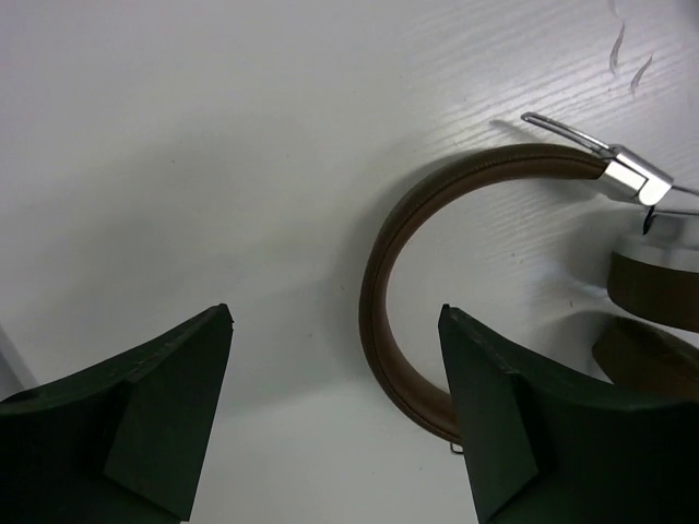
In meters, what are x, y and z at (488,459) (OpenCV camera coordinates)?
(0.031, 0.046, 0.099)

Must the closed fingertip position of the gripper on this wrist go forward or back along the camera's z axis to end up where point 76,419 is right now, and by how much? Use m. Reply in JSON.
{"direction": "back", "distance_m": 0.082}

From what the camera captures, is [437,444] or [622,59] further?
[437,444]

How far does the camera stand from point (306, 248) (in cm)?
22.3

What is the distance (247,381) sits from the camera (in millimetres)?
244

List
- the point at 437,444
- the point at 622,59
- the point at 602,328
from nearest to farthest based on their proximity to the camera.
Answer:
1. the point at 622,59
2. the point at 602,328
3. the point at 437,444

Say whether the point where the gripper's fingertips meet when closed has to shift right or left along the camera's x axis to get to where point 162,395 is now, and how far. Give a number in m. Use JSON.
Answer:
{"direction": "left", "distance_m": 0.037}

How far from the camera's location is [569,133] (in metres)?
0.205

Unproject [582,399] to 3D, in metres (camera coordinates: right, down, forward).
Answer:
(0.035, 0.021, 0.065)

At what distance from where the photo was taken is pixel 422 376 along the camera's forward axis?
0.236 metres

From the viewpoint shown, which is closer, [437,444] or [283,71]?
[283,71]

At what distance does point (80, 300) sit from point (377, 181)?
0.175 m

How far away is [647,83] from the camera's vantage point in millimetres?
199

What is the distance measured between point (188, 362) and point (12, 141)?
0.185 metres

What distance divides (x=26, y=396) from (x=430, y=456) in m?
0.224

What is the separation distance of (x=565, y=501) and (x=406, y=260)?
160mm

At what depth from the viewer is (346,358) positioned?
23.8cm

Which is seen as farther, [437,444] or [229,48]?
[437,444]

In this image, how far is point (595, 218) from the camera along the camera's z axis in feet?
0.706

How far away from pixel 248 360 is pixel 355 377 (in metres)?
0.061

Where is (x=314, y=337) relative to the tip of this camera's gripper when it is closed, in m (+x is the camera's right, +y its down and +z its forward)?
(-0.015, 0.023, 0.087)

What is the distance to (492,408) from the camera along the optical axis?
95 mm

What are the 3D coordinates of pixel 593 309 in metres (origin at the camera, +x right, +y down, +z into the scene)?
(0.128, 0.025, 0.227)

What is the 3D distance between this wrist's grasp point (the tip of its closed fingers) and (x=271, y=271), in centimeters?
8.7

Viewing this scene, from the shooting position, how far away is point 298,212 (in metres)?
0.218

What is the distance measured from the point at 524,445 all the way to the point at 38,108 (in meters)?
0.253

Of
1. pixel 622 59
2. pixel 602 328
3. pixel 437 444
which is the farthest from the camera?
pixel 437 444
